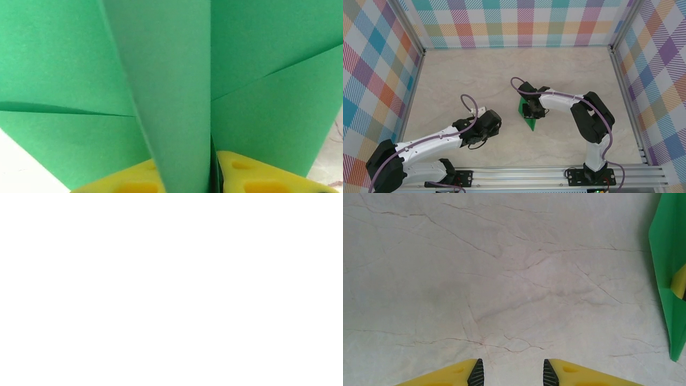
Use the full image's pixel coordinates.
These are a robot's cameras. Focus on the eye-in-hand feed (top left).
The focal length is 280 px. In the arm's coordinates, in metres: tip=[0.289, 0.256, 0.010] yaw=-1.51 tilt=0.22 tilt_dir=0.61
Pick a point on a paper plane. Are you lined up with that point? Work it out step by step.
Paper plane: at (277, 17)
Spot straight below the gripper: (200, 164)
Gap right in the image ≈ 0.022 m
Gap up in the image ≈ 0.050 m
Image right, in the arm's axes = (cos(yaw), sin(yaw)) = (cos(-1.51), sin(-1.51)) = (0.061, -0.998)
Image up, in the arm's axes = (-sin(yaw), cos(yaw)) = (0.998, 0.061)
Move = gap right × image right + gap up × image up = 0.022 × (0.061, -0.998) + 0.050 × (0.998, 0.061) = (0.051, -0.019) m
Goal = tip + move = (0.289, 0.256) + (0.051, -0.019) = (0.340, 0.237) m
Distance to move = √(0.051² + (-0.019)²) = 0.054 m
Lined up (within 0.02 m)? 0.054 ≥ 0.02, so no
